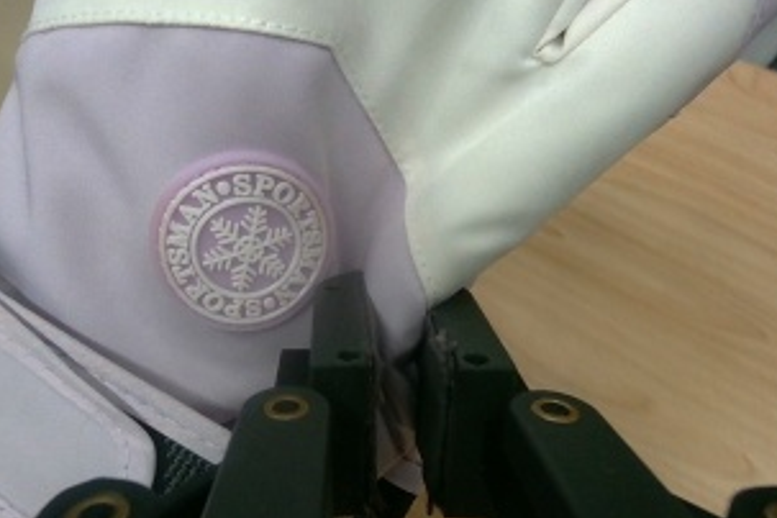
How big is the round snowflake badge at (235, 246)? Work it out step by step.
Actual size ≈ 2.7 cm
Opposite edges: (160, 246), (326, 246)
Apparent size = 326 - 160 = 166 px
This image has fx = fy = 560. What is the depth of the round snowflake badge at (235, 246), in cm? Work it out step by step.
Depth = focal length × actual size / apparent size = 560 × 2.7 / 166 = 9.1 cm
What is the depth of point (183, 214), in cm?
8.7
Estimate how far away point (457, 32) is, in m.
0.082
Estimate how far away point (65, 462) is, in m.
0.085
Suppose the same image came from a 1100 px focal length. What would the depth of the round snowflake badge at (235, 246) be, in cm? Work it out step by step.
Depth = focal length × actual size / apparent size = 1100 × 2.7 / 166 = 17.9 cm
